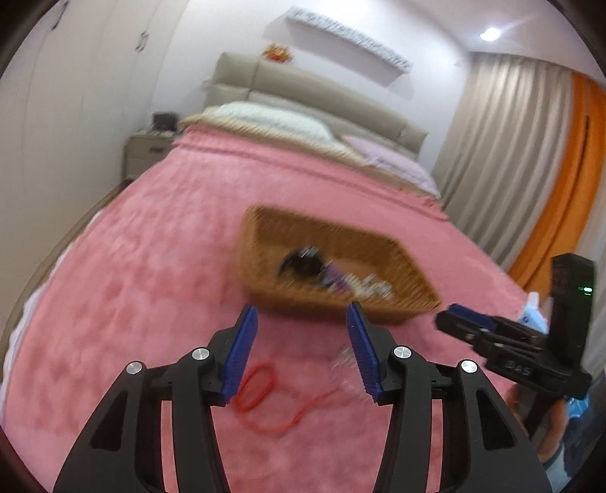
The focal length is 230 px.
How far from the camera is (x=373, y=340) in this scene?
0.088 meters

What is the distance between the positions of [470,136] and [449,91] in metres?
0.582

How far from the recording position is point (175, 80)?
1.273 metres

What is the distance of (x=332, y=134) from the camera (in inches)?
62.32

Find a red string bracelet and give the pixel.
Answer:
(258, 387)

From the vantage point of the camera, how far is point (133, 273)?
228 millimetres

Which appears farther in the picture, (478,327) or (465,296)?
(465,296)

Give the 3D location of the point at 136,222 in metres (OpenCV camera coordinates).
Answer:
(-0.270, -0.046, 0.307)

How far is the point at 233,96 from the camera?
1.315 m

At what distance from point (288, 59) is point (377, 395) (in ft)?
6.587

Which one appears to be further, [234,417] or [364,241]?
[364,241]

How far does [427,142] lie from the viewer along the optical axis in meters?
2.030

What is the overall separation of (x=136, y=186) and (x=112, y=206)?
105mm

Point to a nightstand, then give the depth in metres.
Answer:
[146,152], 1.239 metres

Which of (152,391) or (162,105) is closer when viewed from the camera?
(152,391)

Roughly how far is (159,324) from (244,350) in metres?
0.158

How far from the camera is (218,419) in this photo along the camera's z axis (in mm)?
142

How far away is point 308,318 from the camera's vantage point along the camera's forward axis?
0.278m

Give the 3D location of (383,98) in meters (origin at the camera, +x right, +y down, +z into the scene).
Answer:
(0.738, -1.395, 1.706)
